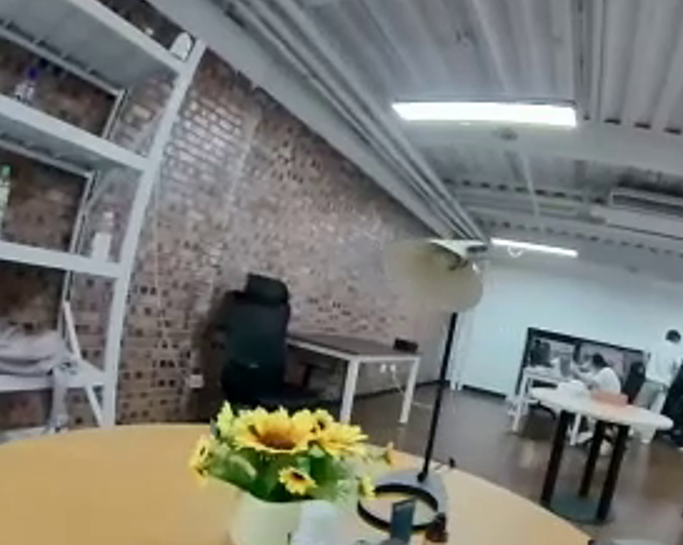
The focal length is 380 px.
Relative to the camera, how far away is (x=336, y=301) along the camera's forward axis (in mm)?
3776

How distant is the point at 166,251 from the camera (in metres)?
2.40

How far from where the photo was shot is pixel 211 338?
8.830 feet

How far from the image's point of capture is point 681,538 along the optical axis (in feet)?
4.24

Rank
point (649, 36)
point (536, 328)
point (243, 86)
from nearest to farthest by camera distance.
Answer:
point (649, 36), point (243, 86), point (536, 328)

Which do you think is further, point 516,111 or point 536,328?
point 536,328

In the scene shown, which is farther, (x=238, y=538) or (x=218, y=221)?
(x=218, y=221)

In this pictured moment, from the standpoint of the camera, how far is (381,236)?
4.27 metres

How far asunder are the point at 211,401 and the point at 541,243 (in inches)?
168.24

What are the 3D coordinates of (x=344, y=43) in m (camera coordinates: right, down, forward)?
(-0.084, -1.764, 2.914)

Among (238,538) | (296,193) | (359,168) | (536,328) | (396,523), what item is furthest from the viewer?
(536,328)

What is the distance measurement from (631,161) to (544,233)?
247.3 centimetres

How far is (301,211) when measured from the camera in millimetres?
3275

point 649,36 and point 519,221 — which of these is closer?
point 649,36

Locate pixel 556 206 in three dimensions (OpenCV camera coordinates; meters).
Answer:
(2.421, -0.877, 3.968)

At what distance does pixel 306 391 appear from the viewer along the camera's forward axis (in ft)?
8.35

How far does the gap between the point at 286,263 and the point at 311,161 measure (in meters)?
0.86

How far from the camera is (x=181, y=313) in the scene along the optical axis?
2504 millimetres

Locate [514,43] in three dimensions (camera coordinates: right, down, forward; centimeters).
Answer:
(101.0, -160.0, 225.5)

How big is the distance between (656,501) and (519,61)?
356.7 centimetres

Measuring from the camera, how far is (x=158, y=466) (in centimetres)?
59.3

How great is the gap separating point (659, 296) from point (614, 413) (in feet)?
10.91

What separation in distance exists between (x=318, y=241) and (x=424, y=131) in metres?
1.36
